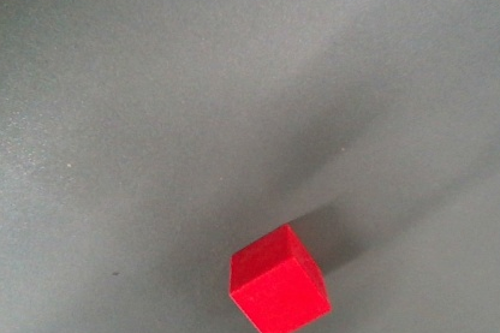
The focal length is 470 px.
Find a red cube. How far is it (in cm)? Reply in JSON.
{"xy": [277, 283], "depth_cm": 21.0}
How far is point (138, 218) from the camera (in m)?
0.237
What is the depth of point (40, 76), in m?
0.208
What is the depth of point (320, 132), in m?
0.225
